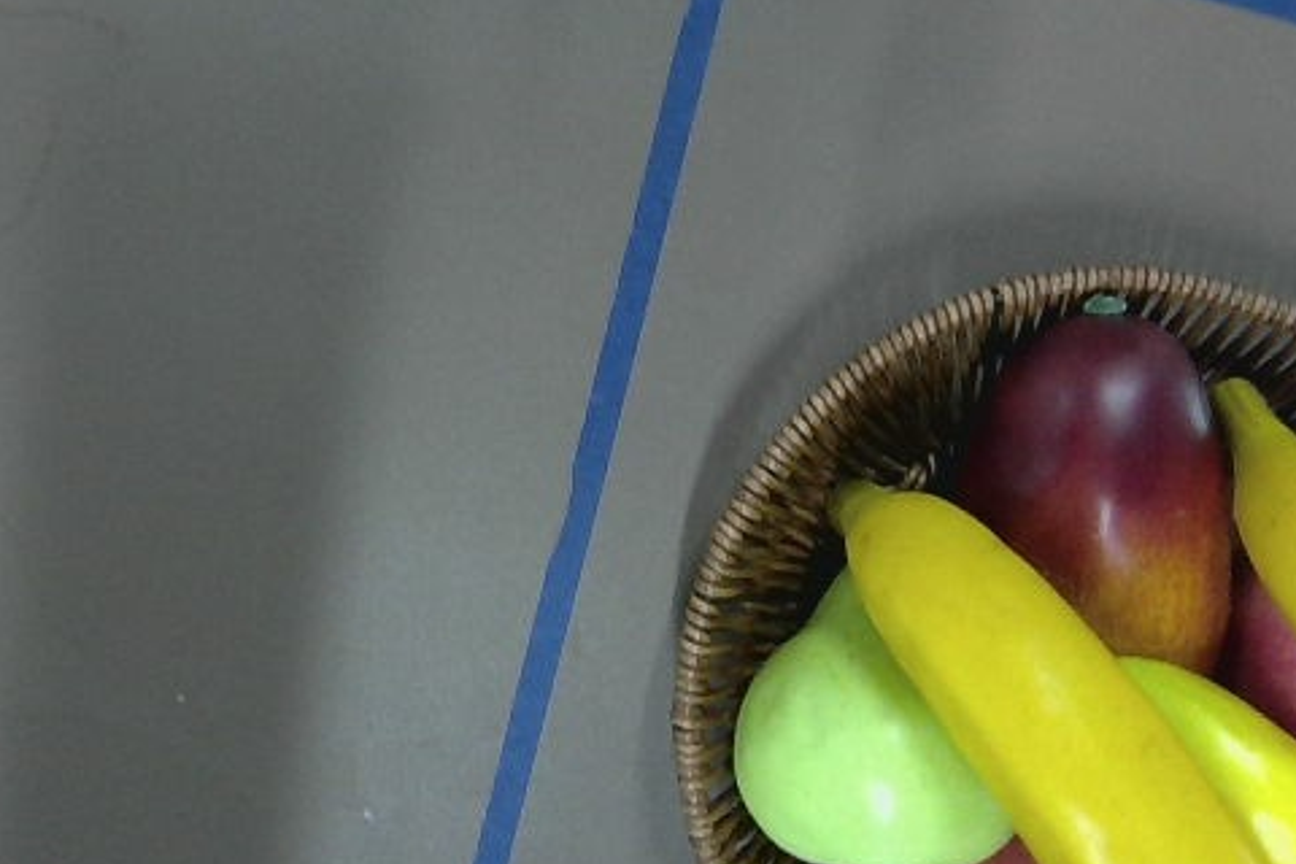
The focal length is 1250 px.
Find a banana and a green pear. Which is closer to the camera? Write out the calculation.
Banana: pixel (1140, 849), depth ≈ 24.4 cm
Green pear: pixel (854, 776), depth ≈ 29.5 cm
Depths: 24.4 < 29.5
Closer to the camera: banana
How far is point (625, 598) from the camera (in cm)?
36.5
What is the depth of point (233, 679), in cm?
36.1
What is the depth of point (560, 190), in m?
0.355
